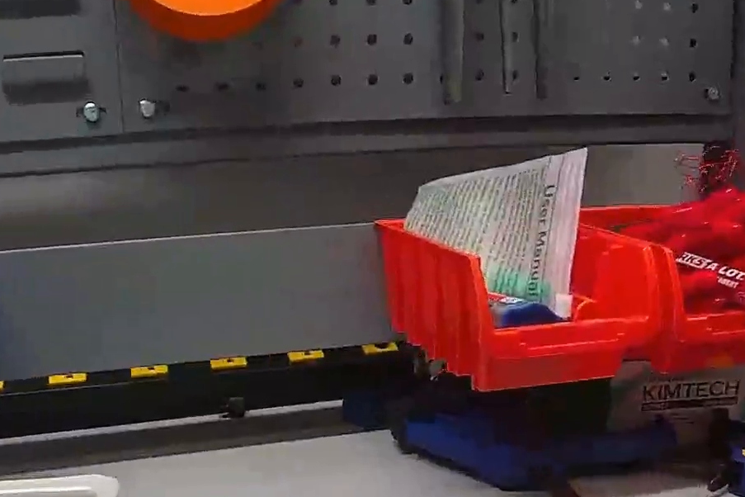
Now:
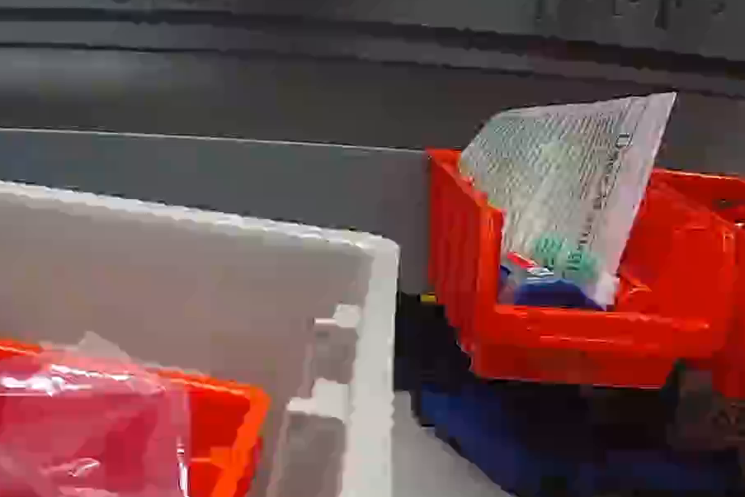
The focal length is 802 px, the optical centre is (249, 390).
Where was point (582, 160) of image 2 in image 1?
[515, 210]
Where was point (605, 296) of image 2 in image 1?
[563, 311]
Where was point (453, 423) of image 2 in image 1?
[444, 442]
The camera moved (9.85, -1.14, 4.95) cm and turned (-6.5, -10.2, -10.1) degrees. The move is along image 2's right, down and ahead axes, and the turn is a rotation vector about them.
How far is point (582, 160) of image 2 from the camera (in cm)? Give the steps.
Match in image 1: (515, 210)
Lens distortion: too large to triangulate
Depth: about 36.1 cm
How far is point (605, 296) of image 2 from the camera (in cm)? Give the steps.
Match in image 1: (563, 311)
Lens distortion: small
Corrected for the turn = (563, 311) rotated by (6.5, 10.2, 10.1) degrees = (767, 282)
Disparity in x = 767 - 605 = 162 px
Pixels from centre = 767 - 249 = 518 px
Depth = (focal length * move right - pixels from centre * move ahead) / disparity = (802 * 9.85 - 518 * 4.95) / 162 = (7899.7 - 2564.1) / 162 = 5335.6 / 162 = 32.9 cm
